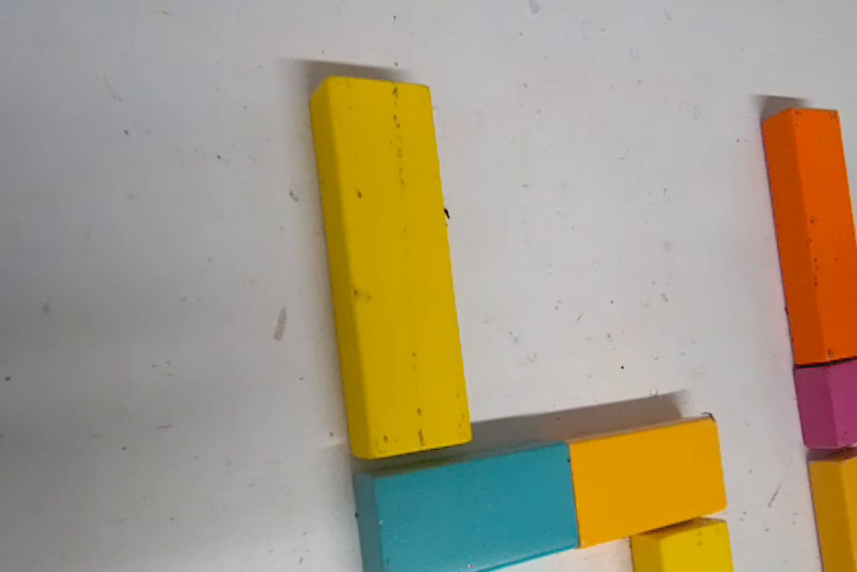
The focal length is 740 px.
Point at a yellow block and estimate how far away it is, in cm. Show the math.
Position in the image: (375, 135)
Edge pixels: (330, 270), (448, 256)
Size in pixels = √((448 − 330)² + (270 − 256)²) = 119 px
Real size ≈ 3.1 cm
Depth = focal length × real size / size in pixels = 740 × 3.1 / 119 = 19.3 cm
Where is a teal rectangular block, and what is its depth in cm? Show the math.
Position in the image: (449, 519)
Edge pixels: (360, 538), (575, 505)
Size in pixels = √((575 − 360)² + (538 − 505)²) = 218 px
Real size ≈ 6.1 cm
Depth = focal length × real size / size in pixels = 740 × 6.1 / 218 = 20.7 cm
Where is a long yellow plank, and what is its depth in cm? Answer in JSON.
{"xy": [683, 556], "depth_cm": 22.9}
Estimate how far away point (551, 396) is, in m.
0.227
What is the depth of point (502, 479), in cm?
19.9
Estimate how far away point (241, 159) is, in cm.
18.5
